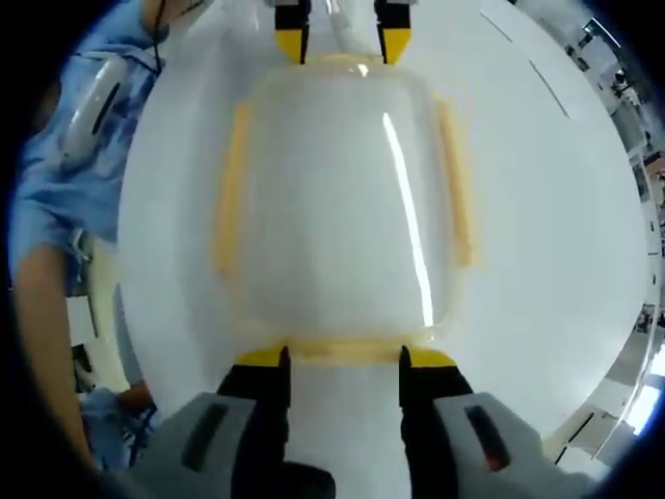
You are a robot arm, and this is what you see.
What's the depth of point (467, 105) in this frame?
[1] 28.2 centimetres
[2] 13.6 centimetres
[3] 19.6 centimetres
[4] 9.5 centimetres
[2]
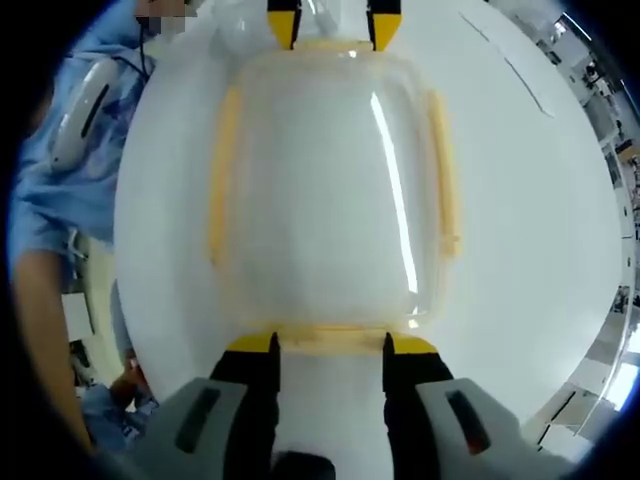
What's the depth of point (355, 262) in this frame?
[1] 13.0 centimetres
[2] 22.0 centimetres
[1]
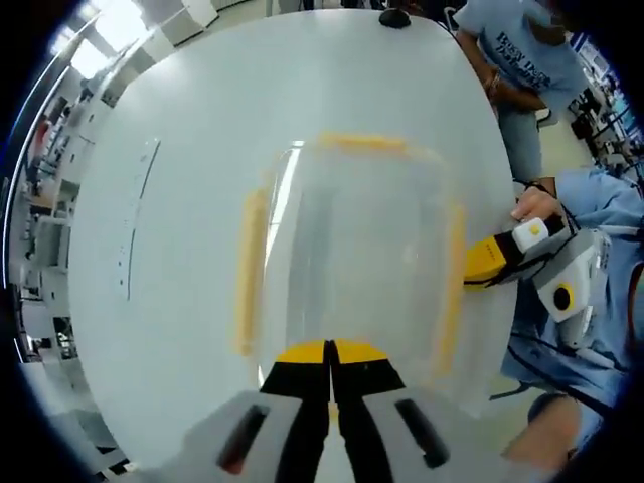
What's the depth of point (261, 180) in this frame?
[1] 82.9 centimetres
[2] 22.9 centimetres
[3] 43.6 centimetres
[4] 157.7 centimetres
[2]
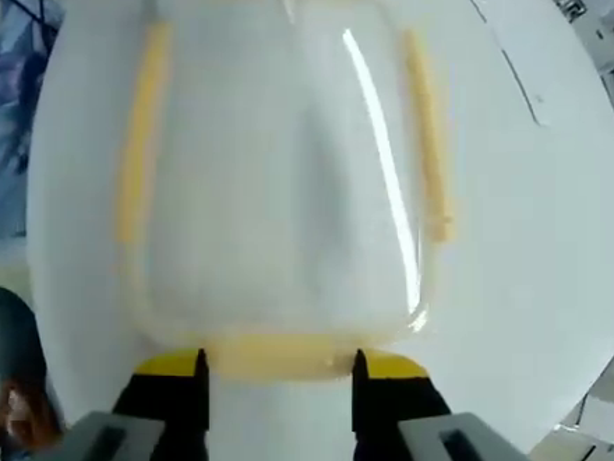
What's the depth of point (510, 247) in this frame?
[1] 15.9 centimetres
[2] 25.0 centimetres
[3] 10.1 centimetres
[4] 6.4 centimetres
[2]
